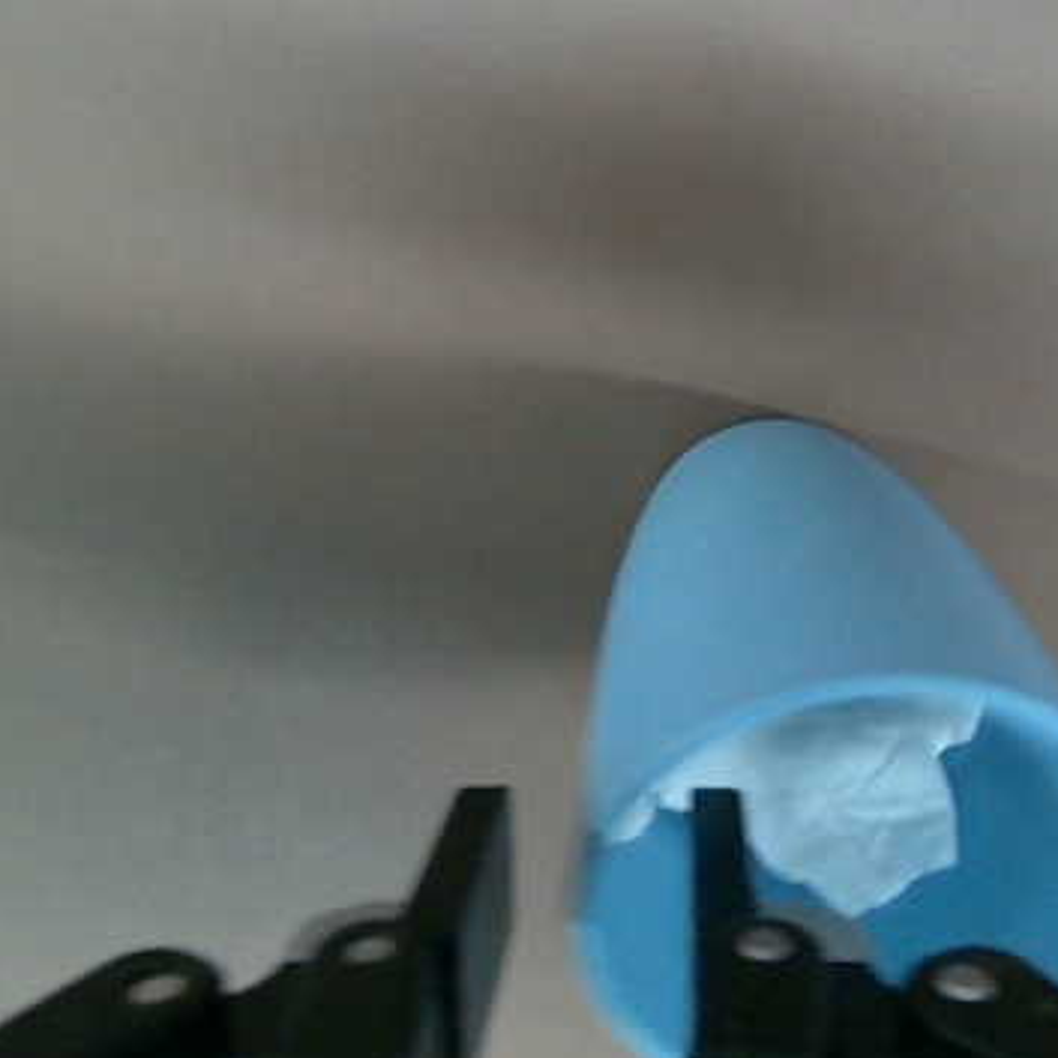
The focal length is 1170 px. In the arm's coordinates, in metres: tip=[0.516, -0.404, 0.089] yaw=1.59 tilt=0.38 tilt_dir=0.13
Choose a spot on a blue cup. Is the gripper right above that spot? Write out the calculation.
Blue cup: pixel (789, 582)
Where the gripper would land: (595, 856)
Offset right in the picture ≈ 0.031 m
Offset up in the picture ≈ 0.028 m
Picture right, in the arm's axes = (cos(yaw), sin(yaw)) = (cos(1.59), sin(1.59)) = (-0.019, 1.000)
Picture up, in the arm's axes = (-sin(yaw), cos(yaw)) = (-1.000, -0.019)
Move = offset right * picture right + offset up * picture up = 0.031 * (-0.019, 1.000) + 0.028 * (-1.000, -0.019) = (-0.029, 0.030) m
Goal = tip + move = (0.516, -0.404) + (-0.029, 0.030) = (0.487, -0.374) m
Distance to move = sqrt((-0.029)^2 + 0.030^2) = 0.042 m
Lined up (within 0.02 m)? 0.042 >= 0.02, so no
